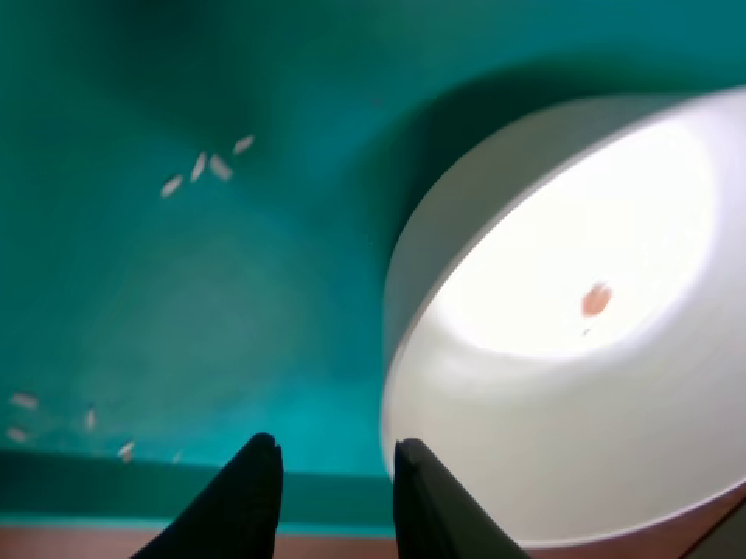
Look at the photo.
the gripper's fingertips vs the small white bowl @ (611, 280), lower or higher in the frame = lower
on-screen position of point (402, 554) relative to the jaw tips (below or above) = below
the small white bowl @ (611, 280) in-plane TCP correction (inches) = 3 to the right, 0 up
